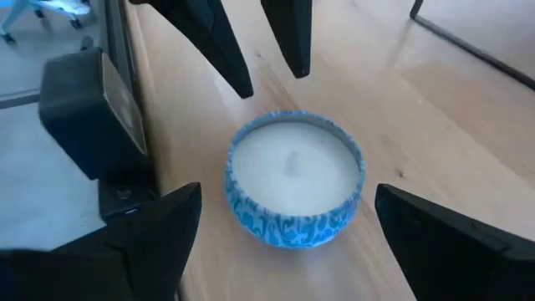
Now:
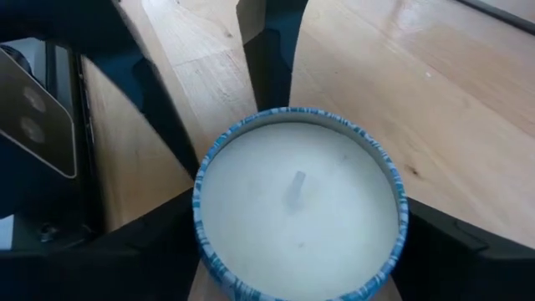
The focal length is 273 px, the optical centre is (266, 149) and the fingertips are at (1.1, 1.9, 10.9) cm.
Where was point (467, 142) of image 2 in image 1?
[445, 156]
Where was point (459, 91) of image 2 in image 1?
[443, 117]
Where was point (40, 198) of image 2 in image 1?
[123, 167]
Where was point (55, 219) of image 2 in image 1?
[129, 184]
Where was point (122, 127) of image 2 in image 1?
[173, 122]
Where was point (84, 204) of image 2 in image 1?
[149, 175]
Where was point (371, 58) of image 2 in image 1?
[374, 83]
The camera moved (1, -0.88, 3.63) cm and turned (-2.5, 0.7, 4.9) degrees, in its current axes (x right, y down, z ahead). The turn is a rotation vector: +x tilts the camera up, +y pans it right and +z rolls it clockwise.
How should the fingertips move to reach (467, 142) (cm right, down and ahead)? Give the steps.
Match in image 1: (445, 156)
Lens distortion: small
With the camera's turn undone = (445, 156) rotated by (2.5, -0.7, -4.9) degrees = (440, 129)
Parallax in x = 440 - 467 = -27 px
Pixels from centre = 440 - 266 = 174 px
Depth = (focal length * move right - pixels from centre * move ahead) / parallax = (273 * 1 - 174 * 3.63) / (-27) = (273 - 631.62) / (-27) = -358.62 / (-27) = 13.3 cm
Right of the camera = (x - centre x) * depth / focal length = (467 - 266) * 13.3 / 273 = 9.8 cm
Down from the camera = (y - centre y) * depth / focal length = (142 - 149) * 13.3 / 273 = -0.3 cm
Offset = (right, down, depth) - fingertips = (9.8, -0.3, 13.3) - (1.1, 1.9, 10.9) = (8.7, -2.2, 2.4) cm
Is that point where the fingertips would close? no
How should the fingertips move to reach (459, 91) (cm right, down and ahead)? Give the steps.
Match in image 1: (443, 117)
Lens distortion: small
With the camera's turn undone = (443, 117) rotated by (2.5, -0.7, -4.9) degrees = (436, 90)
Parallax in x = 436 - 459 = -23 px
Pixels from centre = 436 - 266 = 170 px
Depth = (focal length * move right - pixels from centre * move ahead) / parallax = (273 * 1 - 170 * 3.63) / (-23) = (273 - 617.1) / (-23) = -344.1 / (-23) = 15.0 cm
Right of the camera = (x - centre x) * depth / focal length = (459 - 266) * 15.0 / 273 = 10.6 cm
Down from the camera = (y - centre y) * depth / focal length = (91 - 149) * 15.0 / 273 = -3.2 cm
Offset = (right, down, depth) - fingertips = (10.6, -3.2, 15.0) - (1.1, 1.9, 10.9) = (9.5, -5.1, 4.1) cm
Is that point where the fingertips would close? no
